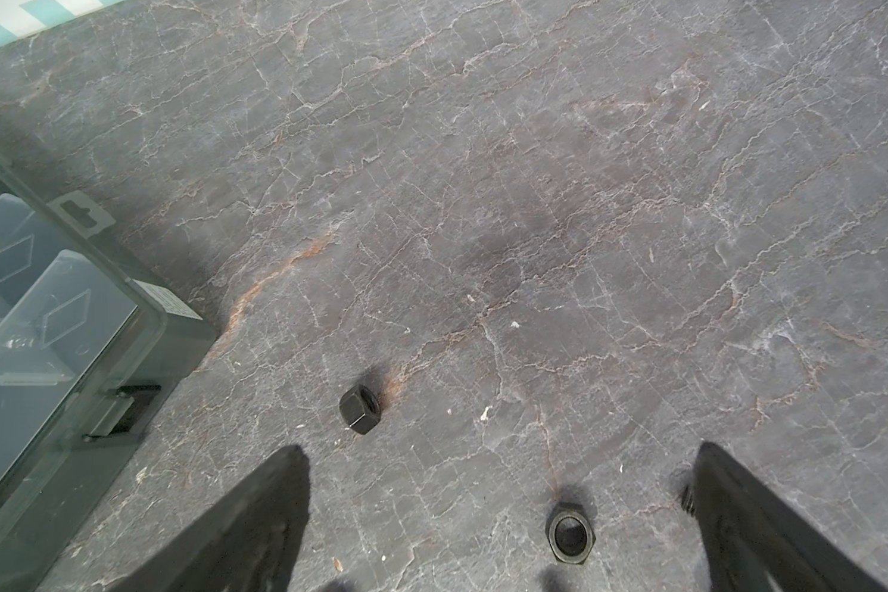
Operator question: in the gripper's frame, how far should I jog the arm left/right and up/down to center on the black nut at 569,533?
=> right: 3.4 cm; down: 11.1 cm
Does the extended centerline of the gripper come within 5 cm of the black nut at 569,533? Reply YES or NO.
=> NO
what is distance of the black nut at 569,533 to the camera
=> 18.8 cm
